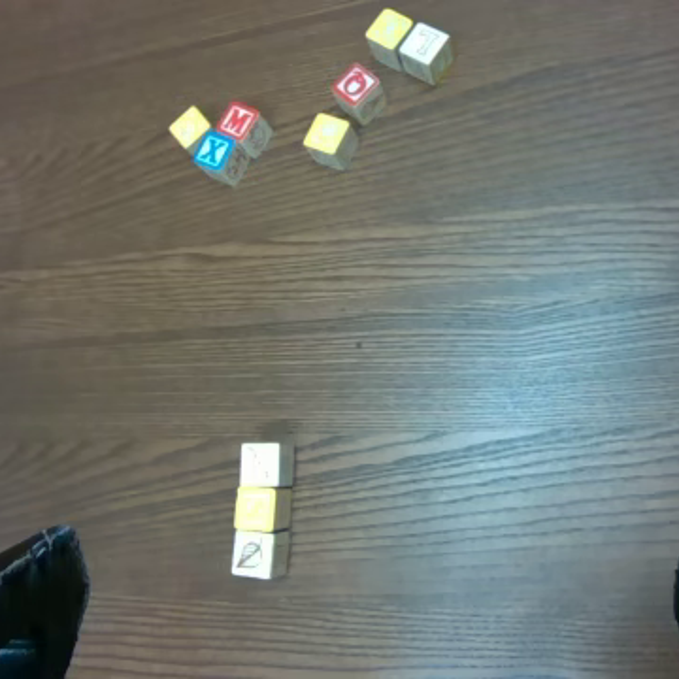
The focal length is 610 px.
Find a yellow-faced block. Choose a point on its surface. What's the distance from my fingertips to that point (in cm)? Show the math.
Where the fingertips would meet: pixel (376, 561), depth: about 9.5 cm
Yellow-faced block: pixel (263, 502), depth: about 42.9 cm
Forward = object depth - fingertip depth = 42.9 - 9.5 = 33.4 cm
Right of the fingertips: about -8.0 cm
Down from the fingertips: about 8.2 cm
Straight-line distance = sqrt(forward^2 + right^2 + down^2) = sqrt(33.4^2 + (-8.0)^2 + 8.2^2) = 35.3 cm
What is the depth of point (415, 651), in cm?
41.1
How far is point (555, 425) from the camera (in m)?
0.42
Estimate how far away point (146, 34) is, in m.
0.60
